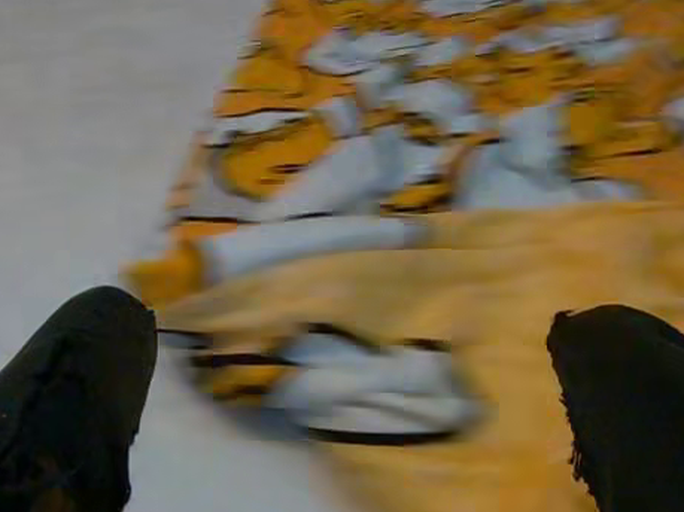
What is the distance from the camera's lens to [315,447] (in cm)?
27.2

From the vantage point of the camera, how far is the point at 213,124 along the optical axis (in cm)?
56.7

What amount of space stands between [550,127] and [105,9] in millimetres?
735

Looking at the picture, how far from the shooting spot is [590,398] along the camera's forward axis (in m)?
0.092

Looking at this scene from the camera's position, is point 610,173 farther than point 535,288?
Yes

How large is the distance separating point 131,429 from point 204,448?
20.9cm

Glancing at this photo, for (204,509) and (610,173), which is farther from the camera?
(610,173)

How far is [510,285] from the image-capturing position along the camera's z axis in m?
0.320

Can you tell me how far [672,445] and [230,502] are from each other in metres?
0.223

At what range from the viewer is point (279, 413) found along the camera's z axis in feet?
0.956

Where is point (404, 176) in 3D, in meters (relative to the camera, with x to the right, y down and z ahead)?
(0.043, -0.056, 0.435)

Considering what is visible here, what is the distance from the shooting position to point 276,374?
0.883 ft

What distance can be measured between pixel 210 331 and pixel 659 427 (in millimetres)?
231

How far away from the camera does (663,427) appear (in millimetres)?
75

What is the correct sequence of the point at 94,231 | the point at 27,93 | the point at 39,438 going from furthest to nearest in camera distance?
the point at 27,93 > the point at 94,231 > the point at 39,438

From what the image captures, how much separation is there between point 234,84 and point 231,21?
0.851 feet

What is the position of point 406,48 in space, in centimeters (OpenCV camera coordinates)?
(7.4, -24.5, 73.0)

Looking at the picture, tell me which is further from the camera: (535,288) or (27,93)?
(27,93)

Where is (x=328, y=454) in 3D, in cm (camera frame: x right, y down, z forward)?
(-0.6, 8.8, 26.5)

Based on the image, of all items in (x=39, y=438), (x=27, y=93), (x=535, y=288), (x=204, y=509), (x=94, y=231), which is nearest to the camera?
(x=39, y=438)

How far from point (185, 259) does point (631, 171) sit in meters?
0.358

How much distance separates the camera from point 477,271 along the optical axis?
1.075 feet

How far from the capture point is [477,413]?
26.4cm
